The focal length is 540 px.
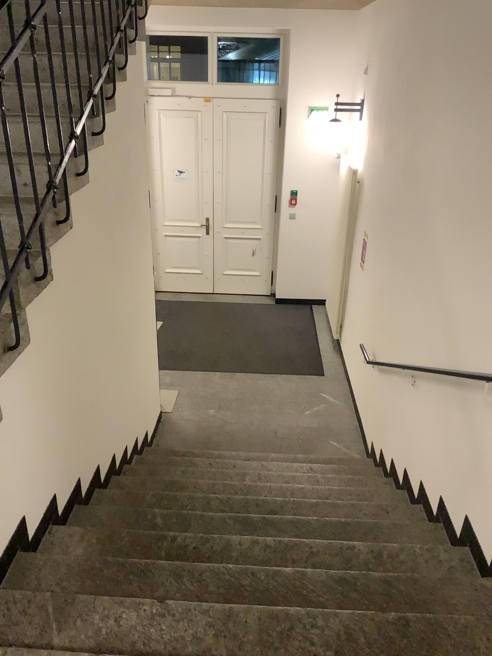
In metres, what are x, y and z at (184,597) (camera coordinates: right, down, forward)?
(-0.21, 0.97, 1.90)

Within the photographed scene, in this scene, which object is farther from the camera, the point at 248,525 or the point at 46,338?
the point at 248,525

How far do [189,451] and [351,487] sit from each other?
4.79 feet

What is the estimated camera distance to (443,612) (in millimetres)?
1902

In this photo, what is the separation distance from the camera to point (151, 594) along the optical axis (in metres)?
1.90

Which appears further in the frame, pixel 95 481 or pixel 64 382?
pixel 95 481

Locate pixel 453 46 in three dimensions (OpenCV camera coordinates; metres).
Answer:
(1.11, -1.46, 2.89)

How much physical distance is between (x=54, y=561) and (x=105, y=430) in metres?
1.25

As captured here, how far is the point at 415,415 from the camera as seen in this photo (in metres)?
3.28

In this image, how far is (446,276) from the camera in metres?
2.90

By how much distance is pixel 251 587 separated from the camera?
2053 mm

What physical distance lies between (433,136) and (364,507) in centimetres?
220

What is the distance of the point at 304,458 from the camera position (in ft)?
14.1

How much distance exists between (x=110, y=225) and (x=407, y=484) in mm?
2458

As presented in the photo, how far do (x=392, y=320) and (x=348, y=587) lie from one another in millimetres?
2223

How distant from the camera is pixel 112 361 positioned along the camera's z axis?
11.5 ft

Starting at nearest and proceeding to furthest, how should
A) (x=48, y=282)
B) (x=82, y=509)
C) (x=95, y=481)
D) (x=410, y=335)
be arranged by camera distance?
(x=48, y=282) < (x=82, y=509) < (x=95, y=481) < (x=410, y=335)

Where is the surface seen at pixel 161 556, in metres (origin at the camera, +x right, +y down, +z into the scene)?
(-0.35, 0.97, 2.25)

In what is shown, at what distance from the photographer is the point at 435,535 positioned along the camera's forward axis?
2.60 m

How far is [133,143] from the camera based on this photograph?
3.84 m

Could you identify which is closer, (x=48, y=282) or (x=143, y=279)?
(x=48, y=282)

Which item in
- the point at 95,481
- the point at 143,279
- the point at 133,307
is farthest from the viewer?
the point at 143,279

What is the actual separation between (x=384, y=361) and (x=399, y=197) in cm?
120
